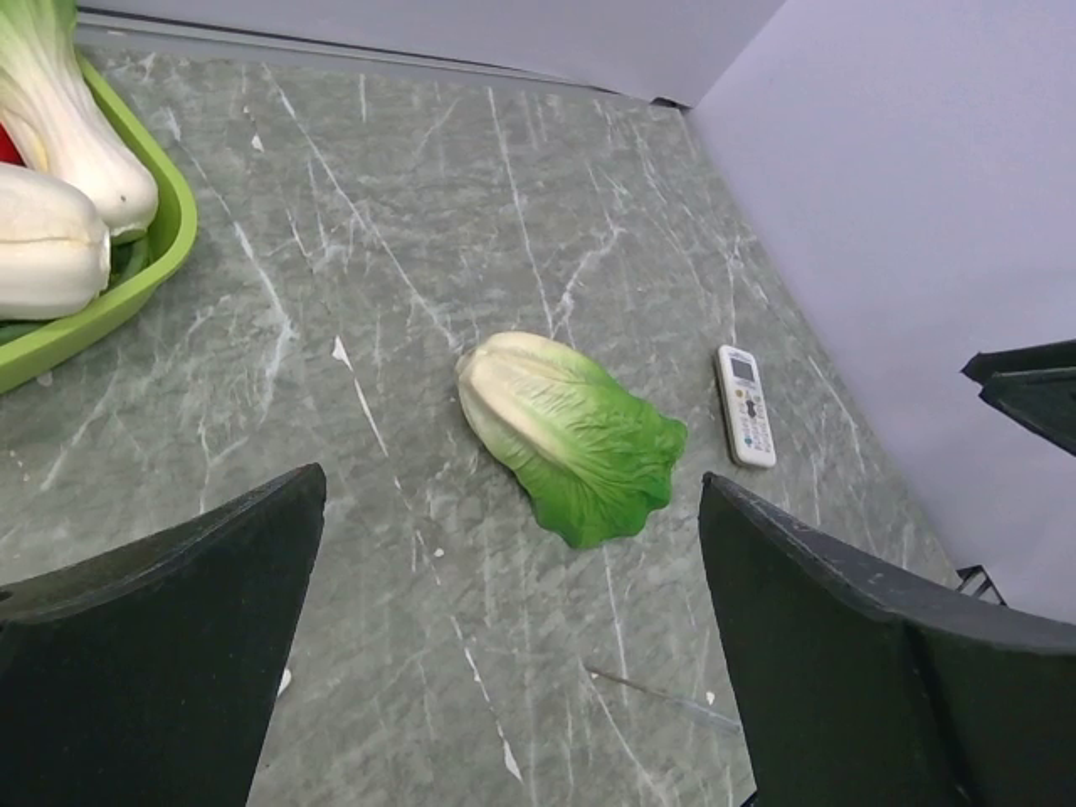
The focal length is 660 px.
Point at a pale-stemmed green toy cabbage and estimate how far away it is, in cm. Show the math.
Position in the image: (592, 453)
Edges: (457, 366), (660, 508)
Size in the image = sqrt((660 - 457)^2 + (508 - 366)^2) = 248 px
Actual size: about 18.0 cm
Distance = focal length * actual size / size in the image = 660 * 18.0 / 248 = 47.9 cm
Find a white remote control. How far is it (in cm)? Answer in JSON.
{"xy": [737, 369], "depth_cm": 67.3}
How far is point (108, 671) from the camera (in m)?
0.075
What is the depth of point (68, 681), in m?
0.069
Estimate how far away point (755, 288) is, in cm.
80.2
